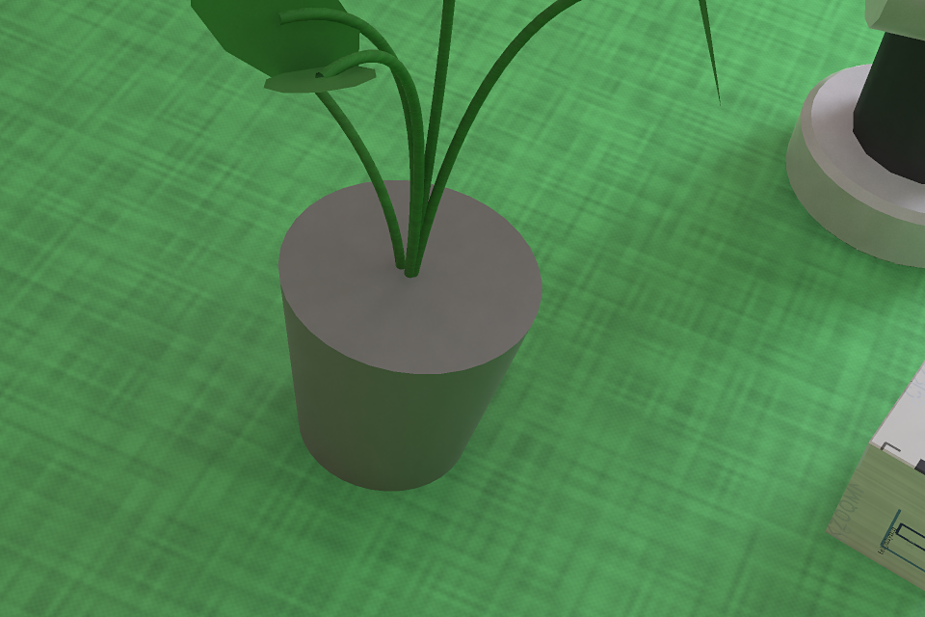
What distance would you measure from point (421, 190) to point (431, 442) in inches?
4.32

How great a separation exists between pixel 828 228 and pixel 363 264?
28.1 cm

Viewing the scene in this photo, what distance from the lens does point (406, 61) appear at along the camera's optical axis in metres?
0.958

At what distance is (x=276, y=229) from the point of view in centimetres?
86.5

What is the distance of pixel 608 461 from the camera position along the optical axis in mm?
802

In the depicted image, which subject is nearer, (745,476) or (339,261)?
(339,261)

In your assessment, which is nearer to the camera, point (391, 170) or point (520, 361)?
point (520, 361)

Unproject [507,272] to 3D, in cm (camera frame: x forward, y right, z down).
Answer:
(73.9, 1.7, -1.4)

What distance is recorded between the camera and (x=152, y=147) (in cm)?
88.9

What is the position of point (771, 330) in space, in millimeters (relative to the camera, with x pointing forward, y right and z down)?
(868, 141, 10)

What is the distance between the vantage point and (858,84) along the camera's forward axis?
94.2 centimetres

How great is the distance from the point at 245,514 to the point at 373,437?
0.063m

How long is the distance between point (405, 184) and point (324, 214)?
3.8 centimetres

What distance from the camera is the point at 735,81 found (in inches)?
38.79

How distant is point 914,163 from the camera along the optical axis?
0.892m

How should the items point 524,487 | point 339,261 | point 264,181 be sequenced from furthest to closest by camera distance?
point 264,181
point 524,487
point 339,261

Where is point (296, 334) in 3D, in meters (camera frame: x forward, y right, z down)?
(0.720, -0.063, 0.010)

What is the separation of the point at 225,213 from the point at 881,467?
0.314m

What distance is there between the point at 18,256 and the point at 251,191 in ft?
0.367

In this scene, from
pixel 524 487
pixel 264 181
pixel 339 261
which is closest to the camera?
pixel 339 261

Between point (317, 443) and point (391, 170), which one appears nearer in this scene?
point (317, 443)

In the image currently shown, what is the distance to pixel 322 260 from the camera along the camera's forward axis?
0.729 meters

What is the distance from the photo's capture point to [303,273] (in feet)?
2.372
